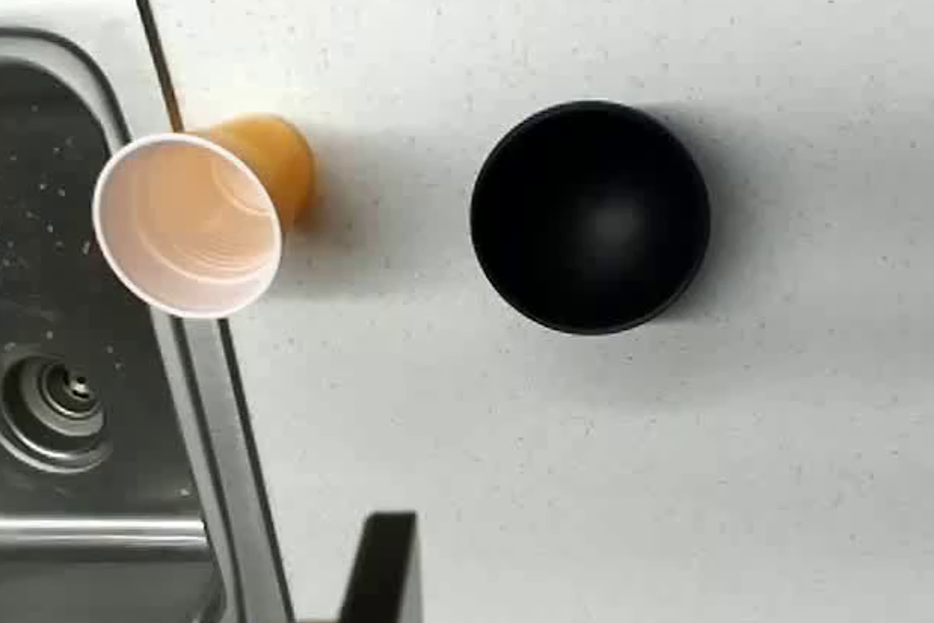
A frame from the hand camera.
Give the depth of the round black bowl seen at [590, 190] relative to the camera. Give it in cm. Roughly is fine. ~60 cm.
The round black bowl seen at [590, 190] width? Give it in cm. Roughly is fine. ~12 cm.
